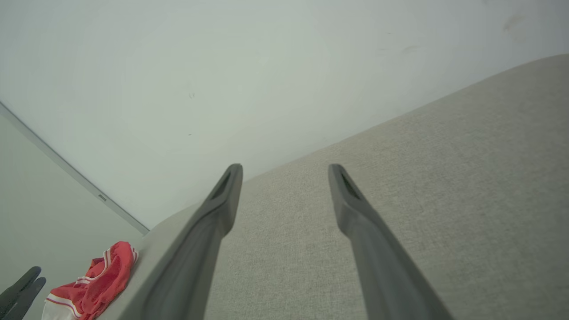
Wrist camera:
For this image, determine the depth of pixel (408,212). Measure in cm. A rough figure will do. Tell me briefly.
From where the picture was taken, pixel (408,212) is about 23 cm away.
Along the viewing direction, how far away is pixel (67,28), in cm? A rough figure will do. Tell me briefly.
Measured from the camera, pixel (67,28) is 59 cm away.
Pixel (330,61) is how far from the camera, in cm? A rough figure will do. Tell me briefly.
The z-distance from the camera to pixel (330,61) is 53 cm.
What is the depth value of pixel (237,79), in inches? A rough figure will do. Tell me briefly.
Looking through the camera, pixel (237,79) is about 23 in away.
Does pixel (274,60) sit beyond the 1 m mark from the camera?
No
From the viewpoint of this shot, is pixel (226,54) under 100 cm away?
Yes
